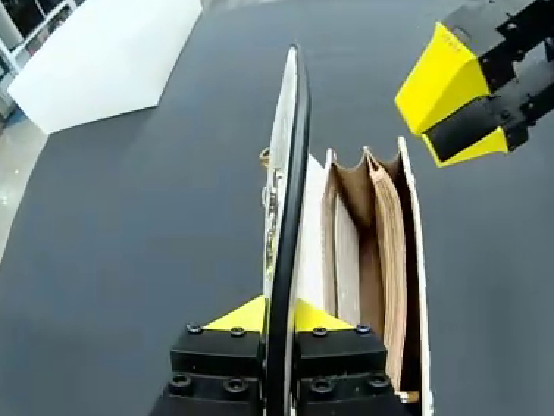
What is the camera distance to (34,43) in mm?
2174

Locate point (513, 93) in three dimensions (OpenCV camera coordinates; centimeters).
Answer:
(10.7, -5.0, 10.4)

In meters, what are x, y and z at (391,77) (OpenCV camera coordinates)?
(0.171, -0.192, 0.411)

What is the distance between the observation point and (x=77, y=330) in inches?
11.72

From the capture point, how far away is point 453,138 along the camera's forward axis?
11.8cm

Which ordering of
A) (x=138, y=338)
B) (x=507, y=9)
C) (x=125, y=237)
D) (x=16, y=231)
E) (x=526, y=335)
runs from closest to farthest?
(x=507, y=9) → (x=526, y=335) → (x=138, y=338) → (x=125, y=237) → (x=16, y=231)

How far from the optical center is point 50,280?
339mm

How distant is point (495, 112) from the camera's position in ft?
0.353

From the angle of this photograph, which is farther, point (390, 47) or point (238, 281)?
point (390, 47)

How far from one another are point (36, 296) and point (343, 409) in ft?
1.479

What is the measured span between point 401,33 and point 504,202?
14.36 inches

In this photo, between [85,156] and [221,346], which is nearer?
[221,346]

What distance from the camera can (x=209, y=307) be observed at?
0.292 metres

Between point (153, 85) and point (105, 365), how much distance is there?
0.418 meters

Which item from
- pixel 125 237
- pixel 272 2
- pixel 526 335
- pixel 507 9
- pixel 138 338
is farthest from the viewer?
pixel 272 2

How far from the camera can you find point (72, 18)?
50.8cm

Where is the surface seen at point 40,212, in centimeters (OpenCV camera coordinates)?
(-39.1, 1.4, 40.6)

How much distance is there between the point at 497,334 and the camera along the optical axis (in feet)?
0.726

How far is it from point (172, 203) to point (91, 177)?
0.568ft

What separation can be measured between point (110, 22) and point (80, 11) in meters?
0.289

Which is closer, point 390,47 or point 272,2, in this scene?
point 390,47

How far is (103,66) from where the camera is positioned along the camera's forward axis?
0.394 m

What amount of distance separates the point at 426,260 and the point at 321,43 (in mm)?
400
